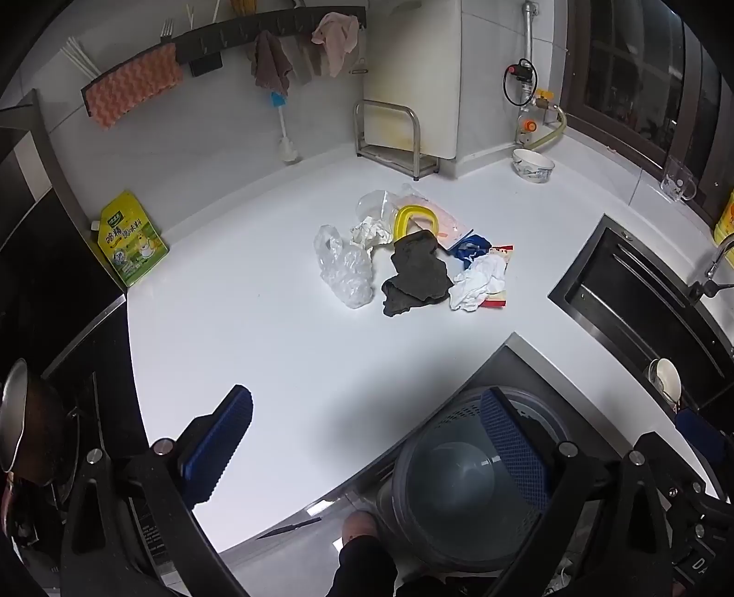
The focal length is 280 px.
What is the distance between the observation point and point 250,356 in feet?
1.085

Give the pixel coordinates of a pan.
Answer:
(16, 415)

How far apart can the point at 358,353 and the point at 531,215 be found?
1.489ft

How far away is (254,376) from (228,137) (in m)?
0.483

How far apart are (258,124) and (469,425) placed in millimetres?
721

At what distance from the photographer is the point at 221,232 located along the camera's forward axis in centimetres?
51.6

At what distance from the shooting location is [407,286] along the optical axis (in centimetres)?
35.5

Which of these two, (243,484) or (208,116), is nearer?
(243,484)

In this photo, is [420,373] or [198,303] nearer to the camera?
[420,373]

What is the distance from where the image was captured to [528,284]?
0.380 metres

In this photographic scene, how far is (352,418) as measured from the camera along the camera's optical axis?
0.278m

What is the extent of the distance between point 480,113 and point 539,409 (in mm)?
616

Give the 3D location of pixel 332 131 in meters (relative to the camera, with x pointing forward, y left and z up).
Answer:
(0.613, 0.086, 0.417)

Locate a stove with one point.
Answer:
(57, 276)

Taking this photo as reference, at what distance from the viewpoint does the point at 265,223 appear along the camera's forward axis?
51.8cm

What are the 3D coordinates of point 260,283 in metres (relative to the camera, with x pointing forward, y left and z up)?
(0.412, 0.163, 0.024)

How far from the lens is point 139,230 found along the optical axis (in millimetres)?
428

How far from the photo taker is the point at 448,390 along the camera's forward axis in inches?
11.44

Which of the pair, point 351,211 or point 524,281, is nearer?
point 524,281
